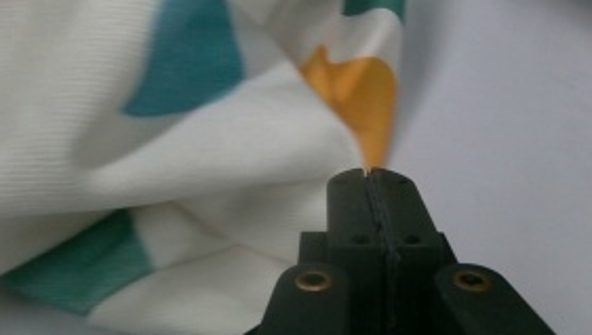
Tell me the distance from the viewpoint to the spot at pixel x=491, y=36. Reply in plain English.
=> About 24.7 cm.
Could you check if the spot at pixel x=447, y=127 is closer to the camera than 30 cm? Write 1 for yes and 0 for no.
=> 1
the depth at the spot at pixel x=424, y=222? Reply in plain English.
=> Somewhere near 8.4 cm.
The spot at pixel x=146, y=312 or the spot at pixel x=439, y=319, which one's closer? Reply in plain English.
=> The spot at pixel x=439, y=319, by the look of it.
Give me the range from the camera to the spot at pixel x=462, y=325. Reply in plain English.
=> Maybe 5.9 cm.
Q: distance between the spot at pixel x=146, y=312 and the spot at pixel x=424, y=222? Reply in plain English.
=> That's roughly 6.6 cm.
